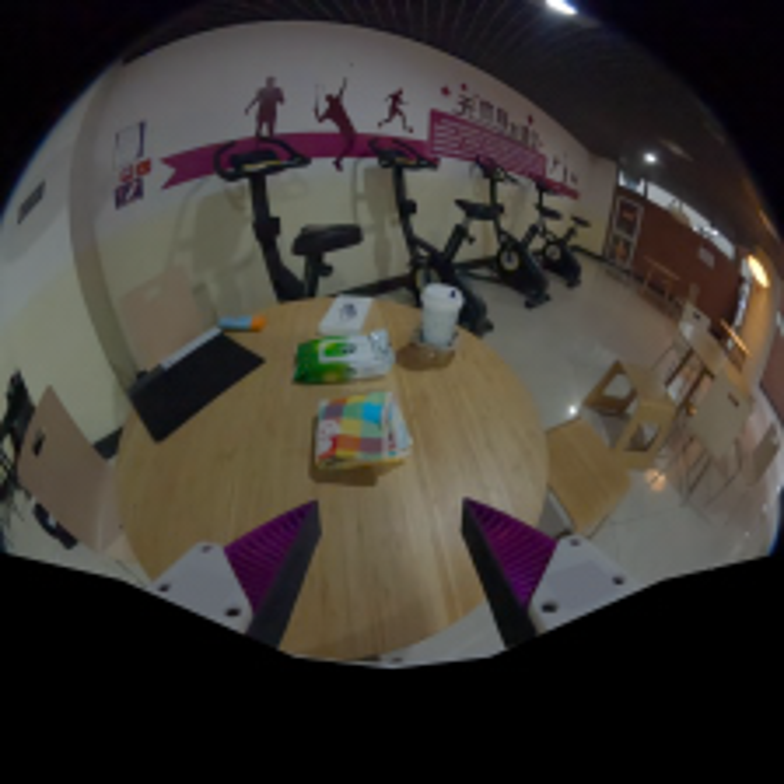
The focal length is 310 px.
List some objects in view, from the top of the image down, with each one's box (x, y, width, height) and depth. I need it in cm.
black exercise bike: [214, 136, 150, 165], 103.9 cm
black exercise bike: [368, 140, 132, 196], 207.0 cm
black exercise bike: [476, 154, 74, 154], 292.3 cm
black exercise bike: [536, 178, 52, 109], 367.9 cm
wooden chair: [119, 266, 87, 105], 110.0 cm
white cup: [420, 284, 46, 62], 60.9 cm
orange and blue tube: [217, 315, 49, 17], 75.8 cm
green wet wipes pack: [294, 329, 102, 56], 61.3 cm
black mat: [130, 332, 132, 109], 54.6 cm
wooden chair: [584, 360, 92, 109], 114.1 cm
colorful plaid cloth: [315, 392, 98, 77], 47.6 cm
wooden chair: [546, 416, 84, 120], 85.3 cm

